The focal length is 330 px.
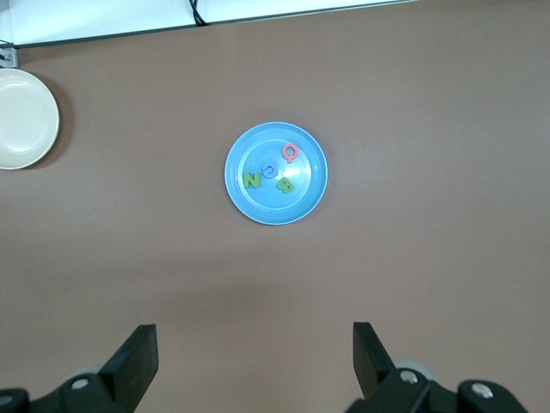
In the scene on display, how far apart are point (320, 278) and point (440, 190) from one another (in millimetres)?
291

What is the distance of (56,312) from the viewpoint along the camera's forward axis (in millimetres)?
680

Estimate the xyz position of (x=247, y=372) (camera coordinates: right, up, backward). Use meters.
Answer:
(-0.058, -0.331, -0.664)

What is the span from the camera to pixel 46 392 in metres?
0.676

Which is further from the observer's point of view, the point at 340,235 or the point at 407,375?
the point at 340,235

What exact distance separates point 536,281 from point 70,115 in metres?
0.991

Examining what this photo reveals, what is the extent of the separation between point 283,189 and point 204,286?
24.9 centimetres

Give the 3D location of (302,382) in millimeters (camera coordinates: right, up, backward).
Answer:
(52, -348, -659)

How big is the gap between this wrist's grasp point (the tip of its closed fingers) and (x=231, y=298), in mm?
523

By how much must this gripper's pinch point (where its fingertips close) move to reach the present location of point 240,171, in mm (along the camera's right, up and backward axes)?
(-62, 131, -492)

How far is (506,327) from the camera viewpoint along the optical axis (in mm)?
645

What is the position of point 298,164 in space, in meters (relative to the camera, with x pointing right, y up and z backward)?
(0.042, 0.084, -0.653)

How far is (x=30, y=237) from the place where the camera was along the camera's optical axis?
68.2 cm

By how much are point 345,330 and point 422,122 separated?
0.437 m

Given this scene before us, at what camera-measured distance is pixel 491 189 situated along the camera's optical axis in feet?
2.118

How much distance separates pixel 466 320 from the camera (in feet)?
2.126

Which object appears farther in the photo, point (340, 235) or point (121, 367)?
point (340, 235)

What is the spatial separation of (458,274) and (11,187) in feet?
3.030

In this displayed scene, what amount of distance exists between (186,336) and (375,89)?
62.2 cm

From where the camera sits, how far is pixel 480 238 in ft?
2.122

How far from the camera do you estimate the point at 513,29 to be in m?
0.642

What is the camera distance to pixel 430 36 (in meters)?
0.648

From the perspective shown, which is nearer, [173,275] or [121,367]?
[121,367]

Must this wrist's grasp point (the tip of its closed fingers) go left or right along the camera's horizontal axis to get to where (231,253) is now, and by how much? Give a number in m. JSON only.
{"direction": "left", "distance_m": 0.080}

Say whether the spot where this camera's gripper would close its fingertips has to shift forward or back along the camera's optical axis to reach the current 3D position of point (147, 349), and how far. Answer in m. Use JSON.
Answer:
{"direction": "back", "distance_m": 0.026}
